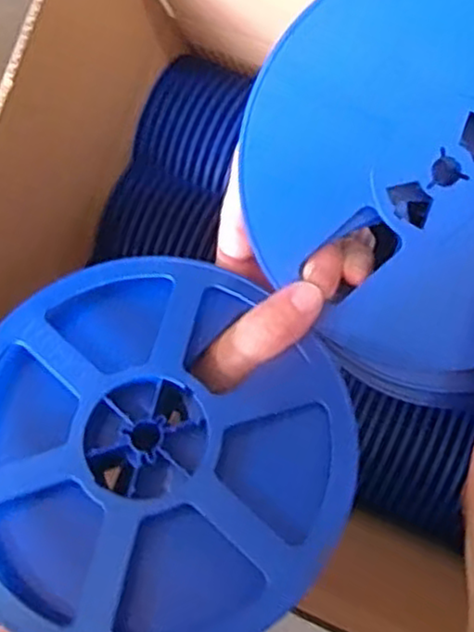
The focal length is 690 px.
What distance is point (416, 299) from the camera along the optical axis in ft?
1.01

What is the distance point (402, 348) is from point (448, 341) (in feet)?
0.07

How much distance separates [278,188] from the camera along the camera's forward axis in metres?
0.30

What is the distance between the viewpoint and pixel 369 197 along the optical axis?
0.30 metres

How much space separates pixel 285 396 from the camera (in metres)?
0.30

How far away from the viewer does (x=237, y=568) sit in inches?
10.57

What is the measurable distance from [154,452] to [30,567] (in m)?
0.07

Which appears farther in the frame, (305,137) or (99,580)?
(305,137)

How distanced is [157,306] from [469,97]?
161mm

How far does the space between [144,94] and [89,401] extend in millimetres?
527

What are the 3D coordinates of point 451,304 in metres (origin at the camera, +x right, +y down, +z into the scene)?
(0.095, -0.005, 0.307)

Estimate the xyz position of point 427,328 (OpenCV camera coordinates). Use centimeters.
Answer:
(8.5, 0.6, 31.0)

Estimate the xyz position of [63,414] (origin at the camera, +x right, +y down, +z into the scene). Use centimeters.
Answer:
(-7.5, 4.3, 30.3)

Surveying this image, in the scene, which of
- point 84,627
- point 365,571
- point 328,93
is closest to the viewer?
point 84,627

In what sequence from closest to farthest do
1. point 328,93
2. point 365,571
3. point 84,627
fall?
point 84,627 → point 328,93 → point 365,571

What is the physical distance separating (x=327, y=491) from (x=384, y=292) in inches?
3.60

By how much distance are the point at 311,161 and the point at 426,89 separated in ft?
0.18

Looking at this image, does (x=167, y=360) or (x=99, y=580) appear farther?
(x=167, y=360)

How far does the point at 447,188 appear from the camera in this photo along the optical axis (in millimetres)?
296

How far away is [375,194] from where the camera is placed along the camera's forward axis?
0.981ft

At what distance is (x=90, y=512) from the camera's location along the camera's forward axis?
0.922ft

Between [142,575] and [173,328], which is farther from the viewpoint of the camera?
[173,328]

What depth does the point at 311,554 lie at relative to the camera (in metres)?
0.27
